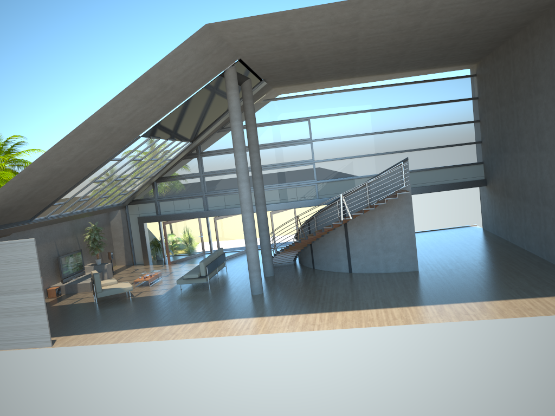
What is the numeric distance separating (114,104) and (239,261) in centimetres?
1058

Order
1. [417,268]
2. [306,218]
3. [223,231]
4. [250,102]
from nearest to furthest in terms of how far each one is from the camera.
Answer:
[417,268]
[250,102]
[223,231]
[306,218]

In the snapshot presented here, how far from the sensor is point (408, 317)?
1115 centimetres

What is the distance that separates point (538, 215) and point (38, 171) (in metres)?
14.6

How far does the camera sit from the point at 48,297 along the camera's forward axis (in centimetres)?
1779

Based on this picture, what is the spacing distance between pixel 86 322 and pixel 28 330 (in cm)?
202

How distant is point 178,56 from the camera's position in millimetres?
11289

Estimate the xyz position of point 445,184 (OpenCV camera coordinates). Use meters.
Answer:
(7.13, -1.00, 20.36)

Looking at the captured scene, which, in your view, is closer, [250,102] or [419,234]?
[250,102]

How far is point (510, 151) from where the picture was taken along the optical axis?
1707cm

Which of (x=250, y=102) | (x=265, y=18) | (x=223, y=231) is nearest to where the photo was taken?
(x=265, y=18)

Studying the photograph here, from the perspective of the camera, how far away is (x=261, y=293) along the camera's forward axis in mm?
14796

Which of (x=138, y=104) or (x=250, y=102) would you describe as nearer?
(x=138, y=104)

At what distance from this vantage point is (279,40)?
1278cm

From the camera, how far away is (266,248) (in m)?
17.0

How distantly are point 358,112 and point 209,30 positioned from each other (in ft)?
34.3

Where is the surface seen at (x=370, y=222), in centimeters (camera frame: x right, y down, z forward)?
(302, 46, 1553)

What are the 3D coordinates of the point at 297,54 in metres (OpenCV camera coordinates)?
(0.60, -4.66, 14.57)

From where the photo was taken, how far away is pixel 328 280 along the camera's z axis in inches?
608

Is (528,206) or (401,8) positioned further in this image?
(528,206)

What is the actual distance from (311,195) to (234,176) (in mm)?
3484

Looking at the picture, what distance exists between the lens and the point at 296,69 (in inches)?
660

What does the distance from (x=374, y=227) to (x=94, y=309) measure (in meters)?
9.35
